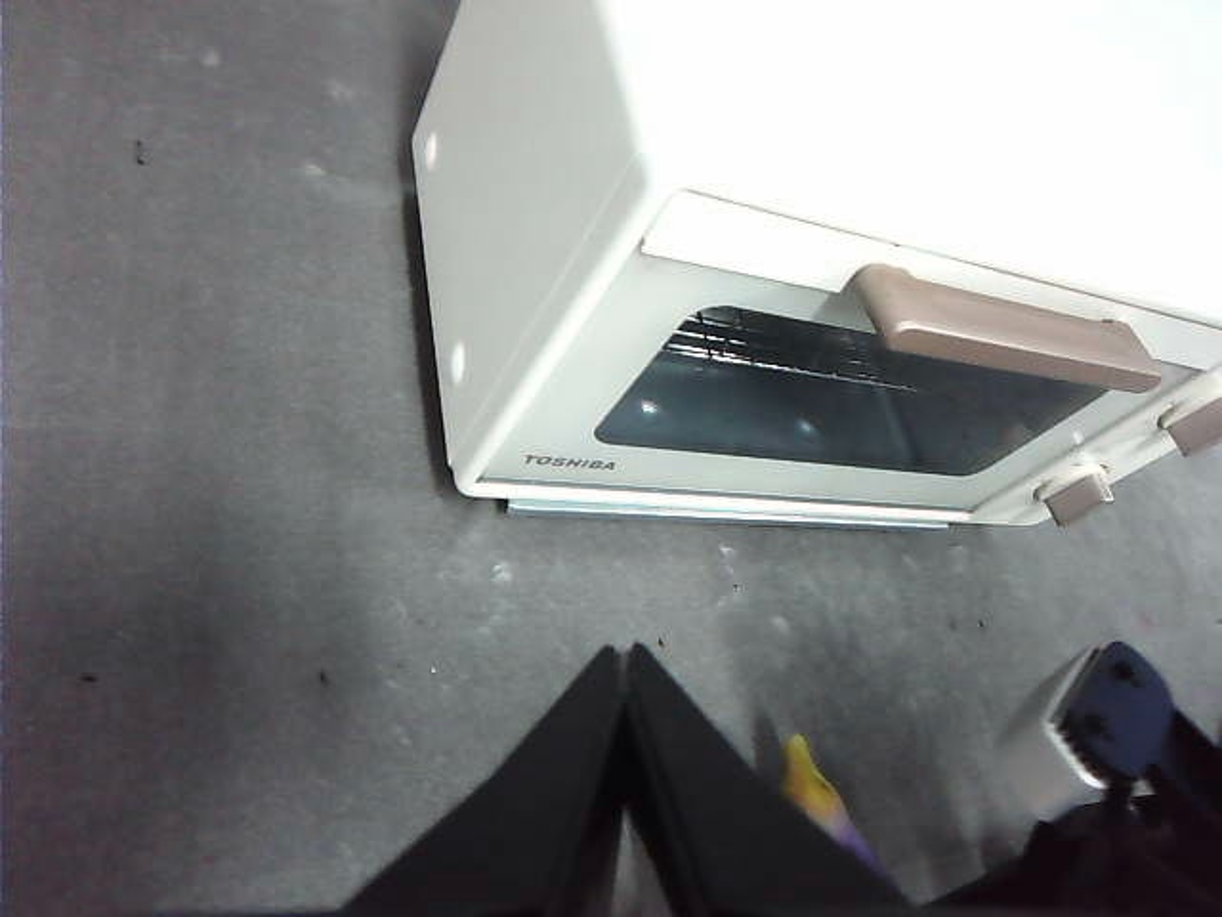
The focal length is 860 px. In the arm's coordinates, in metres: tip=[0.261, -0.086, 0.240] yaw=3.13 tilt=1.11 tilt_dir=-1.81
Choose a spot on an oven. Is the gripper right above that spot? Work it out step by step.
Oven: pixel (575, 251)
Where the gripper would land: below the image
Error right in the image ≈ 0.005 m
Error up in the image ≈ 0.163 m
Image right, in the arm's axes = (cos(yaw), sin(yaw)) = (cos(3.13), sin(3.13)) = (-1.000, 0.012)
Image up, in the arm's axes = (-sin(yaw), cos(yaw)) = (-0.012, -1.000)
Move = error right × image right + error up × image up = 0.005 × (-1.000, 0.012) + 0.163 × (-0.012, -1.000) = (-0.007, -0.163) m
Goal = tip + move = (0.261, -0.086) + (-0.007, -0.163) = (0.254, -0.249) m
Length of the move = √((-0.007)² + (-0.163)²) = 0.163 m
Lined up (within 0.02 m)? 0.163 ≥ 0.02, so no
